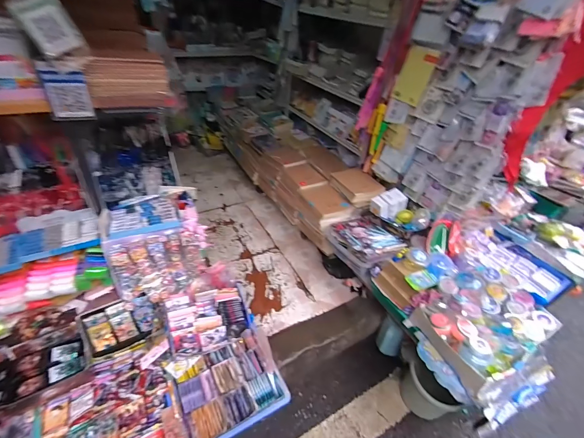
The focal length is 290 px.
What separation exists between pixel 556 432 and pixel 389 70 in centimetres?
174.7

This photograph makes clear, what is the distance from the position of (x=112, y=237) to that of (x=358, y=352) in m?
1.198

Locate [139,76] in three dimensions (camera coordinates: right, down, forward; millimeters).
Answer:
(-466, -435, 885)

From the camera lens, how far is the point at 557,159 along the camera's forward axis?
2.030 meters

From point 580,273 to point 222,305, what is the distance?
65.52 inches

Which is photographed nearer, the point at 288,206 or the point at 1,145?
the point at 1,145

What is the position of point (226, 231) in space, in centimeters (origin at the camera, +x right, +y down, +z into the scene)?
(-41.0, 8.1, 182.2)

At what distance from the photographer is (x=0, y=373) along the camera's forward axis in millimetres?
973

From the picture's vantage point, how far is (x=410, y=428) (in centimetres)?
125.6

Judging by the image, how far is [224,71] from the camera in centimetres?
256.0

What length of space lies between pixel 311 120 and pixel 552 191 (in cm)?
152.3

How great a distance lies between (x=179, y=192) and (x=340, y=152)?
3.570ft

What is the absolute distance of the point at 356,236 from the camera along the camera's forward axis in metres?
1.397

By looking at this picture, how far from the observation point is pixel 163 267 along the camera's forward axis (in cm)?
113.5

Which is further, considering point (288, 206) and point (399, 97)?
point (288, 206)

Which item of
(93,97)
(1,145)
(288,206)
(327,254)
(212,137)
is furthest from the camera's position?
(212,137)

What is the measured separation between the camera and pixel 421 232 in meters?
1.368

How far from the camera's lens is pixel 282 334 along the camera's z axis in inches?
52.56

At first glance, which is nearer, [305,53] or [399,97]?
[399,97]

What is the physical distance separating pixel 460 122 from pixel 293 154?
105.4 centimetres

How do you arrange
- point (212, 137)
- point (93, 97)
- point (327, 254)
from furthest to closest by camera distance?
point (212, 137) > point (327, 254) > point (93, 97)

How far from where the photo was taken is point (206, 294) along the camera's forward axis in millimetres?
1201

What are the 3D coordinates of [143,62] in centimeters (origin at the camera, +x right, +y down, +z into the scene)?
(-44.5, -46.9, 87.1)
